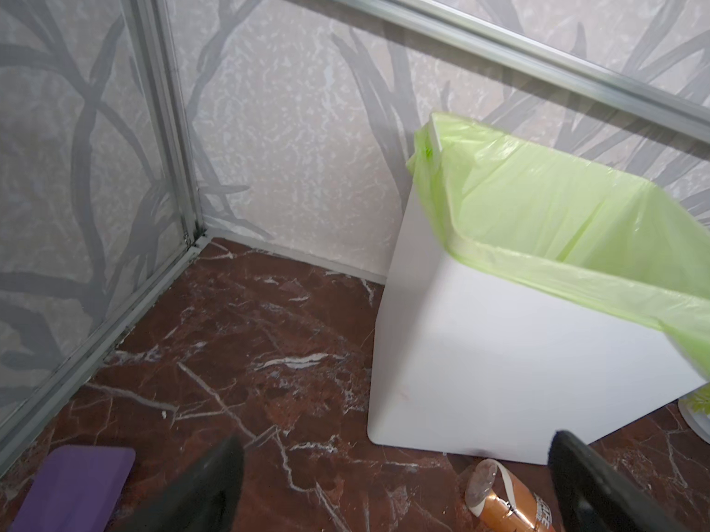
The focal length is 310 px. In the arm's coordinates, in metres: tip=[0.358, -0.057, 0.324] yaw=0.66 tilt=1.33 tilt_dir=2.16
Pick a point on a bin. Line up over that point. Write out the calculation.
Bin: at (570, 306)
Going straight down, the gripper lands: below the picture
Gap right in the picture ≈ 0.123 m
Gap up in the picture ≈ 0.101 m
Picture right, in the arm's axes = (cos(yaw), sin(yaw)) = (cos(0.66), sin(0.66)) = (0.790, 0.613)
Picture up, in the arm's axes = (-sin(yaw), cos(yaw)) = (-0.613, 0.790)
Move = gap right × picture right + gap up × picture up = 0.123 × (0.790, 0.613) + 0.101 × (-0.613, 0.790) = (0.035, 0.155) m
Target = tip + move = (0.358, -0.057) + (0.035, 0.155) = (0.393, 0.098) m
Length of the move = √(0.035² + 0.155²) = 0.159 m
Already lined up (within 0.02 m)? 0.159 ≥ 0.02, so no
